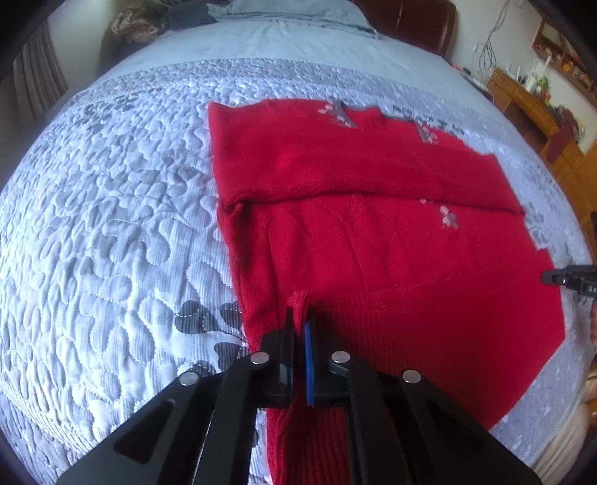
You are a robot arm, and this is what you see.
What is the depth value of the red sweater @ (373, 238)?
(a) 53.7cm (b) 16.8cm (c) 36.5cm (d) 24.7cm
(b)
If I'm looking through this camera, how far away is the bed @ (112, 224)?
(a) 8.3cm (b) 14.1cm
(b)
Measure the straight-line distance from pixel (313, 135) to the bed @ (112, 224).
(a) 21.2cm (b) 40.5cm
(a)
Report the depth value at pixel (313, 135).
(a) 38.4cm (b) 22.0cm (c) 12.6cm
(b)
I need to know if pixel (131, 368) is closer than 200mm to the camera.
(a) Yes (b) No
(a)
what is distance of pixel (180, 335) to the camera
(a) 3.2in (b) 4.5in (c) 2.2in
(b)
